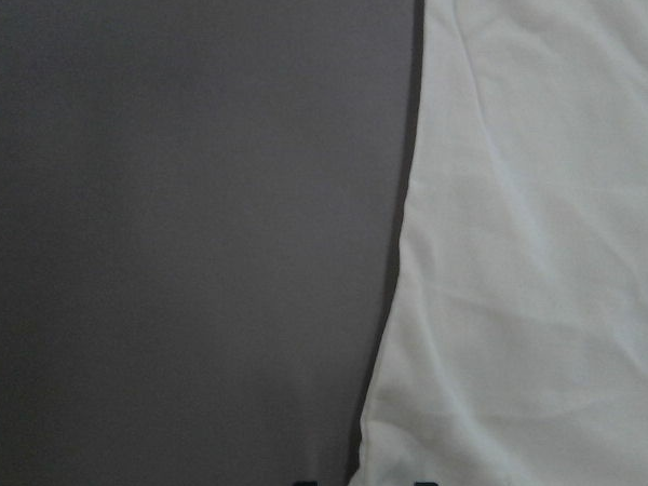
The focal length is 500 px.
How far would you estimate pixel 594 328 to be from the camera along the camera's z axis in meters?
0.163

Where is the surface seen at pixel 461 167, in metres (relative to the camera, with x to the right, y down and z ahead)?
(0.046, -0.025, 0.167)

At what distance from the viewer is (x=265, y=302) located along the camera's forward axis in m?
0.161

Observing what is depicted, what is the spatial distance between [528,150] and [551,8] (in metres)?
0.053

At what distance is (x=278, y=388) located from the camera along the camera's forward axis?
15.8 centimetres

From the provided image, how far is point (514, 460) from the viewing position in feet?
0.510

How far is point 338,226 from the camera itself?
16.5 cm

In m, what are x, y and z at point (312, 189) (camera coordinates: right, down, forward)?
(-0.004, -0.018, 0.165)

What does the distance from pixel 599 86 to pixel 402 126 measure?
0.071 meters

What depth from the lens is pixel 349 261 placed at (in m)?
0.164

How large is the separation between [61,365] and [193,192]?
0.067 m

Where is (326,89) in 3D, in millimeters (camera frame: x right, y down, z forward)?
(1, -52, 170)

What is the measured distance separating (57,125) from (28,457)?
103 mm

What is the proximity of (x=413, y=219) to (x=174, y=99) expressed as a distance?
88mm

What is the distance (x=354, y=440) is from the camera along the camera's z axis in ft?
0.517

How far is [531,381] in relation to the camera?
16.0 centimetres

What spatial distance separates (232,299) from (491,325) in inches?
3.29

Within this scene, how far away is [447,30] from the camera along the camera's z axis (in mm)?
172
